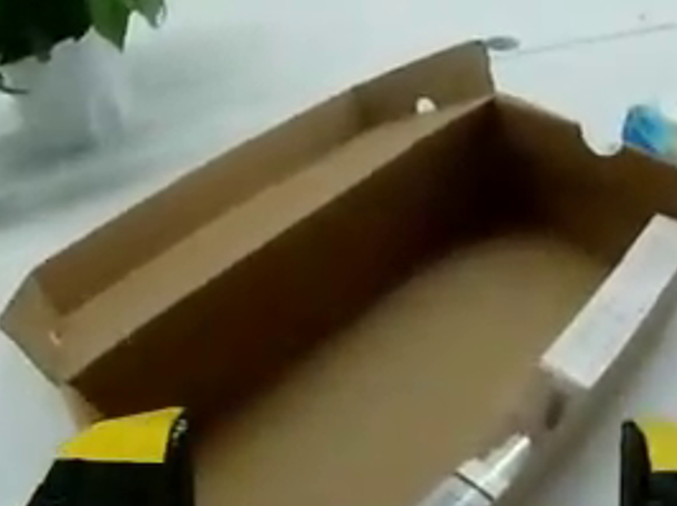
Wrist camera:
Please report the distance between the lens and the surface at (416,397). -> 0.275m.
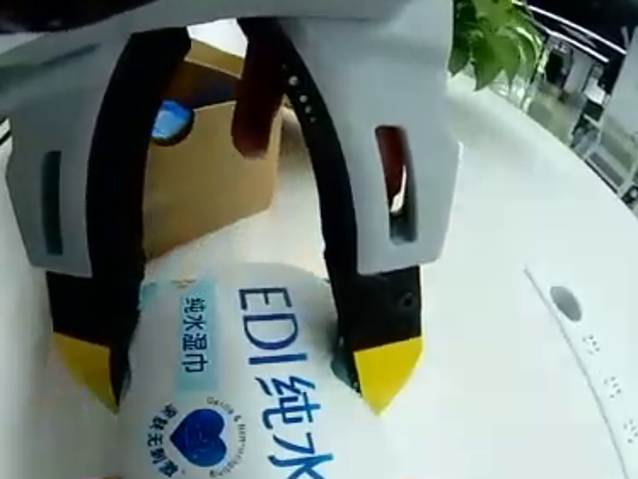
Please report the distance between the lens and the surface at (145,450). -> 0.068m.
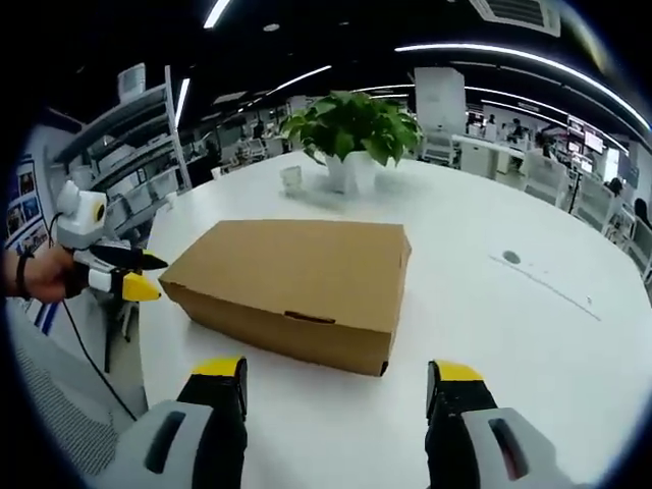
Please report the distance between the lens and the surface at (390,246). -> 0.214m.
